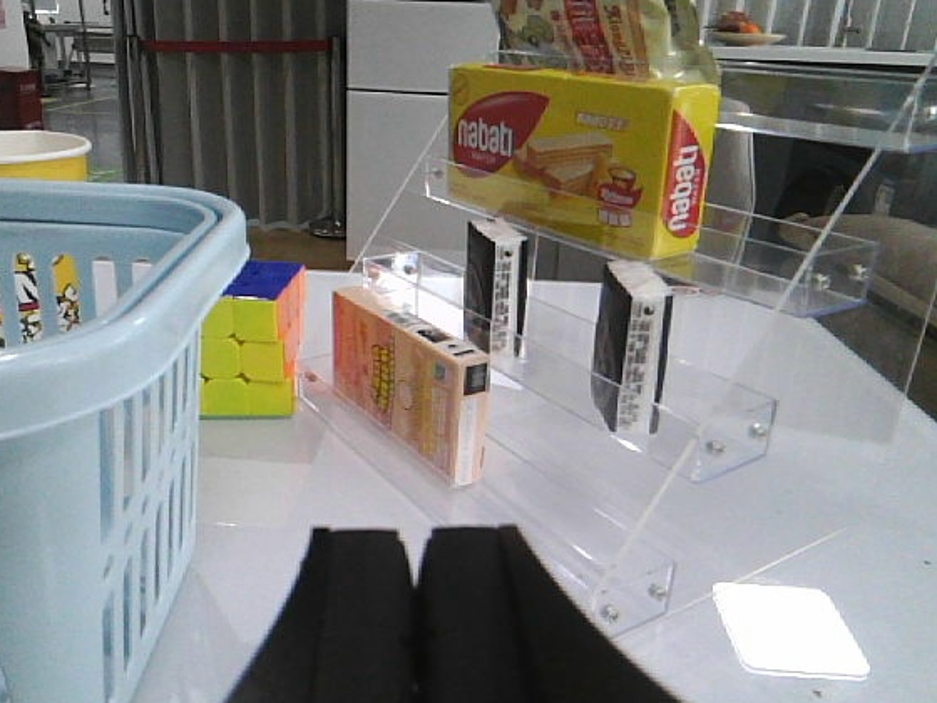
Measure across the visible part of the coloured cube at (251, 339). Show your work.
Actual span ≈ 11.6 cm
Endpoints: (247, 416), (256, 261)
Apparent span = sqrt((256 - 247)^2 + (416 - 261)^2) = 155 px
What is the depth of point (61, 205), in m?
0.391
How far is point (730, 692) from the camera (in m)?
0.357
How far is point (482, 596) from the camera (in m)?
0.099
